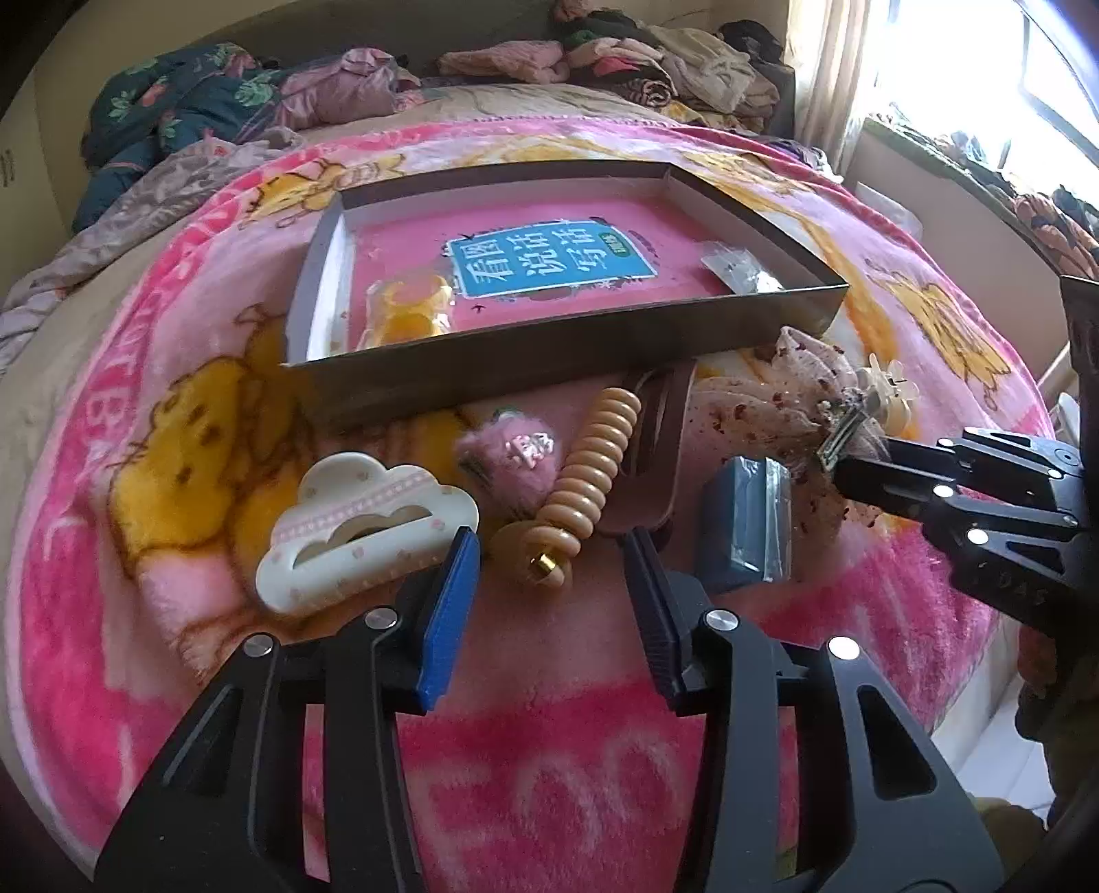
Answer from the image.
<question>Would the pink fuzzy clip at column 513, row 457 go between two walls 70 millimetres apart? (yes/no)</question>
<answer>yes</answer>
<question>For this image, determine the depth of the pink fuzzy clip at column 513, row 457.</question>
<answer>131 millimetres</answer>
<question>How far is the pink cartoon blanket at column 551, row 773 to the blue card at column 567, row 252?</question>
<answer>273 millimetres</answer>
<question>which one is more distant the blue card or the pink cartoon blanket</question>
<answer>the blue card</answer>
